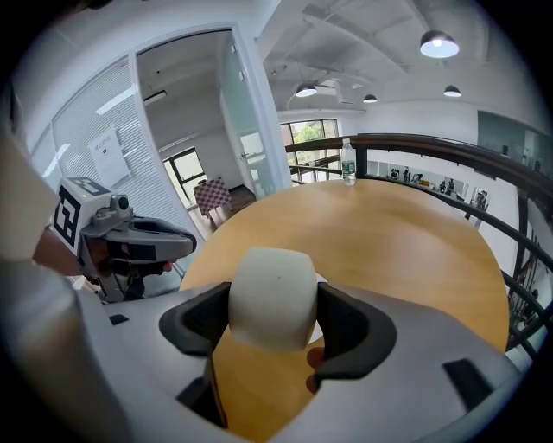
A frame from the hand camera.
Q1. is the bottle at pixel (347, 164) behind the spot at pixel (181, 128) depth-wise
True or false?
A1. false

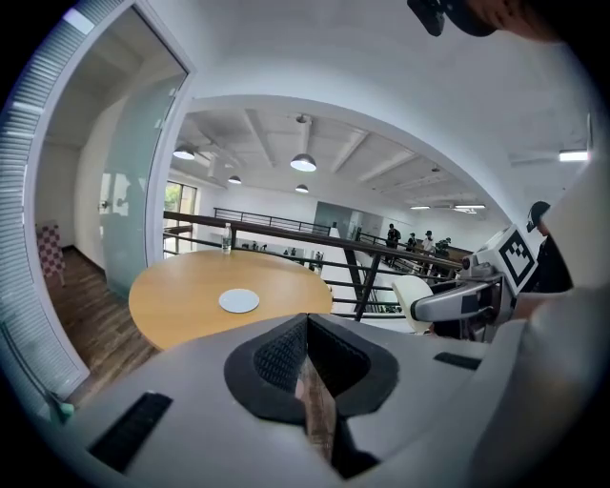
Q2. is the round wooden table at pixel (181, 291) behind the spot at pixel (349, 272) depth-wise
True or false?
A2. false

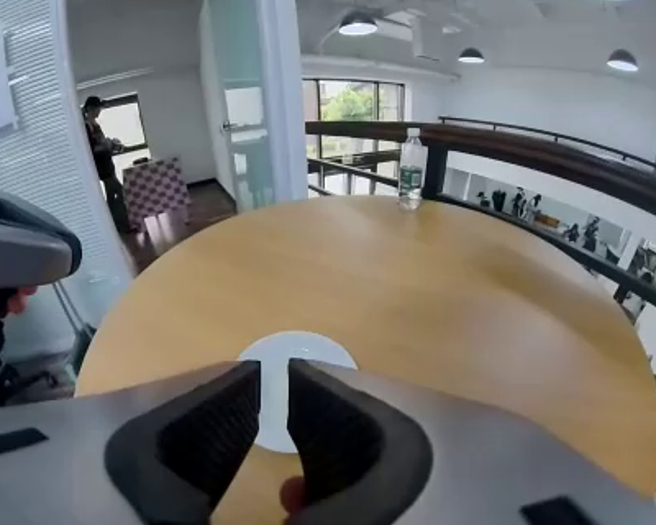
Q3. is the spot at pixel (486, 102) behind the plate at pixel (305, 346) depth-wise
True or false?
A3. true

